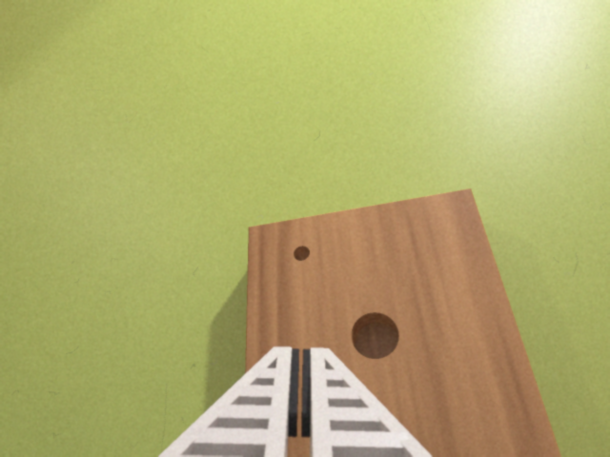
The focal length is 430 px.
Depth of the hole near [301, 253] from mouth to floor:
4 millimeters
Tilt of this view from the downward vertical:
35 deg
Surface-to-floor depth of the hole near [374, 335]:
9 millimeters
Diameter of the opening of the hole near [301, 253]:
6 millimeters
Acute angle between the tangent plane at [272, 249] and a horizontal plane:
0 deg
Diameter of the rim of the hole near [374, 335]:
14 millimeters
